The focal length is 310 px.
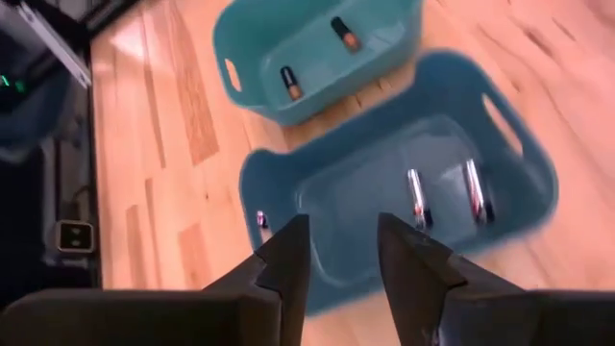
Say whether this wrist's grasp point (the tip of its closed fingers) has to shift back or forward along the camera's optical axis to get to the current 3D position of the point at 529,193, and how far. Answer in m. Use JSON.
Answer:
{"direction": "forward", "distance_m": 0.092}

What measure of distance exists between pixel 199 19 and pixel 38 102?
1.375ft

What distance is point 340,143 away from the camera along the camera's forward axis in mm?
293

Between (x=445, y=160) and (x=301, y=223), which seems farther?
(x=445, y=160)

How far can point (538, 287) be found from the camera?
0.226 metres

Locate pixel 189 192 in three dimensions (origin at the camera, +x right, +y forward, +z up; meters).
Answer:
(-0.156, 0.401, -0.022)

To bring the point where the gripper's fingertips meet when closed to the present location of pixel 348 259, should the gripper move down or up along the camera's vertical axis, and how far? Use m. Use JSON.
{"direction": "down", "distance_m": 0.058}

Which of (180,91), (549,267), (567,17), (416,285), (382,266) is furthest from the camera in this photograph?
(180,91)

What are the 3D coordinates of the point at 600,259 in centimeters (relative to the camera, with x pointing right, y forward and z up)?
(20.3, 21.7, -5.9)

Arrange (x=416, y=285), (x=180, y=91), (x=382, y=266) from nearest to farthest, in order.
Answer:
(x=416, y=285), (x=382, y=266), (x=180, y=91)

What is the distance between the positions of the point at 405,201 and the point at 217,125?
0.262 meters

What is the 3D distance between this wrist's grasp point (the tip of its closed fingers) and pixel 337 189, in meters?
0.202

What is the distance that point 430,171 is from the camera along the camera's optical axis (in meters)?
0.278

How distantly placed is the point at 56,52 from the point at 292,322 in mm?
710

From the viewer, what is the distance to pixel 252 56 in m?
0.388

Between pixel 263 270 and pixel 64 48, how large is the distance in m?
0.707

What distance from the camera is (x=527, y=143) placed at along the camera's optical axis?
0.194 metres

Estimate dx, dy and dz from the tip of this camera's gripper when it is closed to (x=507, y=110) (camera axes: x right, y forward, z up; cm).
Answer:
(11.7, 9.1, 6.1)

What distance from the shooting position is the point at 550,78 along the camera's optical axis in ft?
0.857

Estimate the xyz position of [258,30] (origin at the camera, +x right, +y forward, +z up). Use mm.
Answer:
(-62, 372, 174)

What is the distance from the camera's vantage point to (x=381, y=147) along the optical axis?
301 millimetres

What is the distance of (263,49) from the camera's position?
39.3cm

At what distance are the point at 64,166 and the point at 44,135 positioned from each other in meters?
0.121

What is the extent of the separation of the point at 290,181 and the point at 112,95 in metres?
0.423

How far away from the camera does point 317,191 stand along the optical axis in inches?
12.53

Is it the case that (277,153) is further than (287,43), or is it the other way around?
(287,43)

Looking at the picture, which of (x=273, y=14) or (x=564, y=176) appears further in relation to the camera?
(x=273, y=14)
